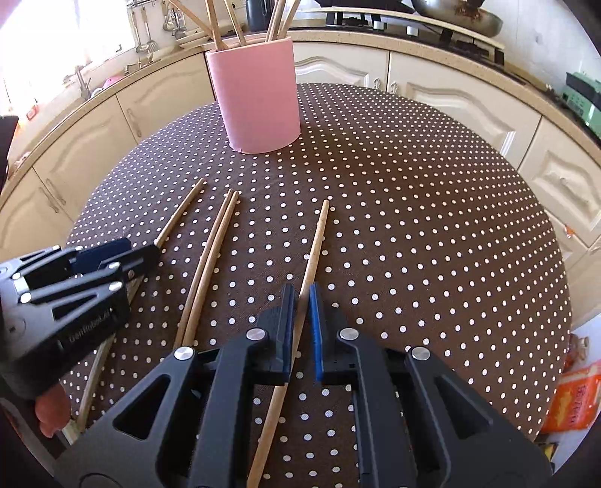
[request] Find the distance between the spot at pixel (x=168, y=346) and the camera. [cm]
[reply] approx. 11.3 centimeters
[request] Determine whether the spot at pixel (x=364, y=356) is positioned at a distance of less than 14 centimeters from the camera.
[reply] yes
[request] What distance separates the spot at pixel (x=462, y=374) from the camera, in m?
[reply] approx. 0.090 meters
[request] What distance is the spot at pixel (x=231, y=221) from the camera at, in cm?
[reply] approx. 17.1 centimeters
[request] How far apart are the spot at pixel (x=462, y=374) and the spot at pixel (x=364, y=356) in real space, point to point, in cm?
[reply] approx. 8.6 centimeters
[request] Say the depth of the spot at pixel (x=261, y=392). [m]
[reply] approx. 0.099 meters
